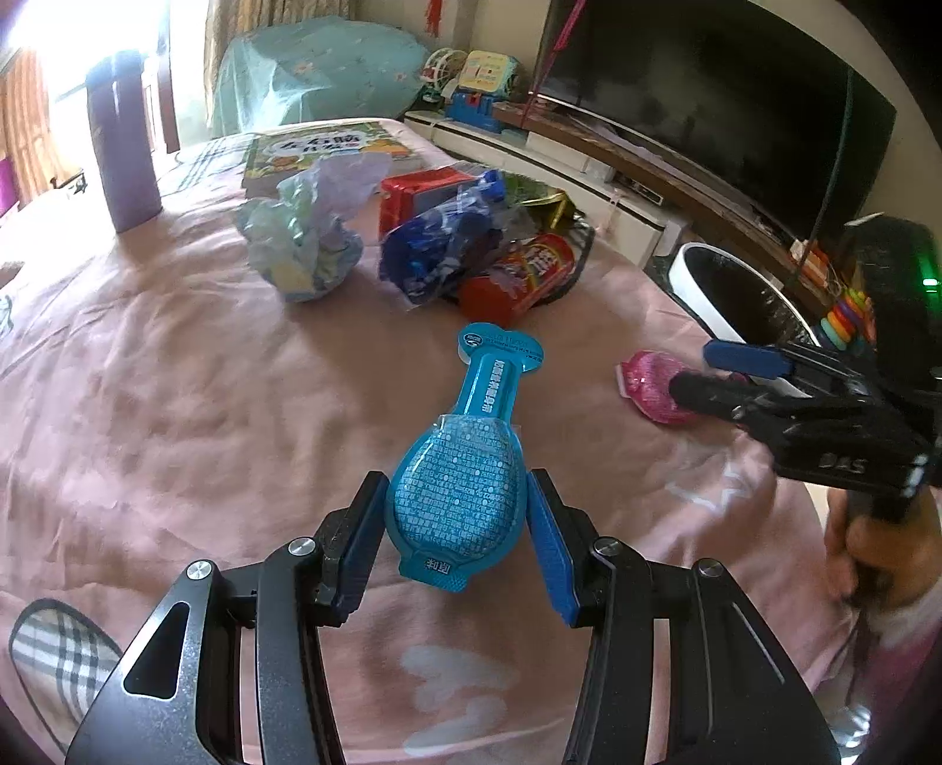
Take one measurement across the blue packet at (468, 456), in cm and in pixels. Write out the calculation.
Physical size: about 3.7 cm
Endpoints: (418, 438), (525, 477)
Apparent size = sqrt((525 - 418)^2 + (477 - 438)^2) = 114 px
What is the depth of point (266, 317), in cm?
17.7
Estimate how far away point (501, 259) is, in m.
0.195
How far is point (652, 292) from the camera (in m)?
0.235
